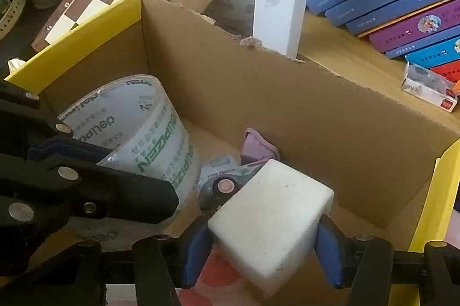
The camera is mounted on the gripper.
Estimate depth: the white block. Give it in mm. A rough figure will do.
In this image, the depth of the white block is roughly 136 millimetres.
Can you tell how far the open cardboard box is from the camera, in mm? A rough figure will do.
From where the picture was taken, the open cardboard box is about 203 millimetres away.
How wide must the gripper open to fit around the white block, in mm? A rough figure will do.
The width across the white block works out to 51 millimetres.
